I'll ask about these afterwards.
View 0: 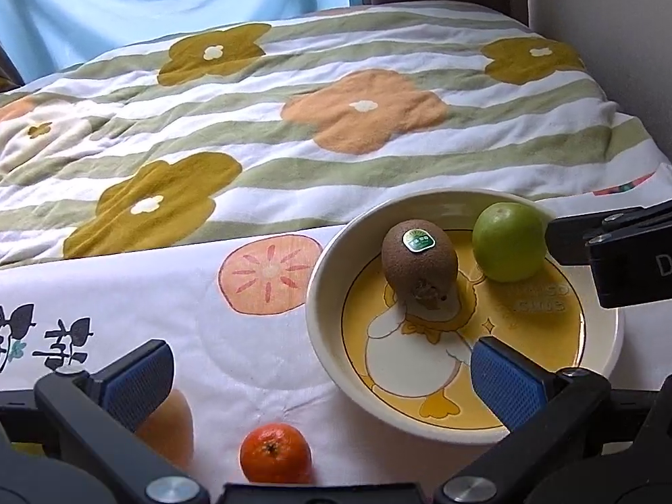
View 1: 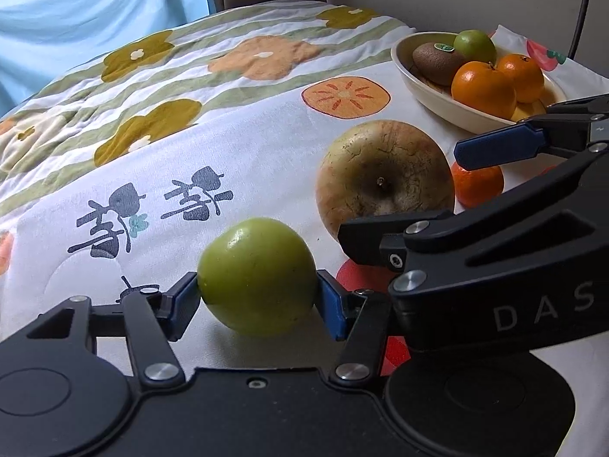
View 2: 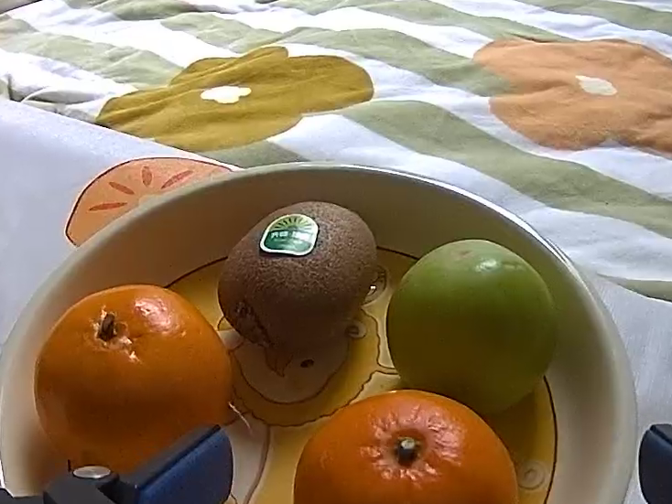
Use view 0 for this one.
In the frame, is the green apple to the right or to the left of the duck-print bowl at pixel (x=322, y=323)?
right
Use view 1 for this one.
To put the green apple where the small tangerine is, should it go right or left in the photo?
right
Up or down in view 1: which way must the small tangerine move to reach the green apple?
down
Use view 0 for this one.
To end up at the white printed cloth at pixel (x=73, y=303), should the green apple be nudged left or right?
left
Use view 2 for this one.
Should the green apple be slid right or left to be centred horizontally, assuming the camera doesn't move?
left
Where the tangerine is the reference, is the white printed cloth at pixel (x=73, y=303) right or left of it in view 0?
left
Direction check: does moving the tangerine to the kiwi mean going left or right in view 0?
right
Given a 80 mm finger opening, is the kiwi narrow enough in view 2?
yes
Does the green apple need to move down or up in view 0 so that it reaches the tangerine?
down
